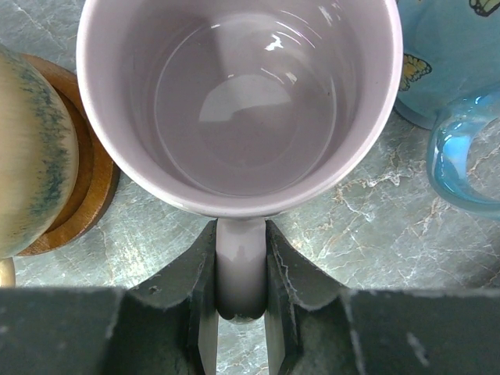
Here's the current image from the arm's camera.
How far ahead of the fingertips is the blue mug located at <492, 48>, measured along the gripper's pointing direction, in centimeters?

1.6

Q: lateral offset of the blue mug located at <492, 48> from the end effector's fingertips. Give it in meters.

right 0.077

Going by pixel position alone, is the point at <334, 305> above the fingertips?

no

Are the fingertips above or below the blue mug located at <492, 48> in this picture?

below

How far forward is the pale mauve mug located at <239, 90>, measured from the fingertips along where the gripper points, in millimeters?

34

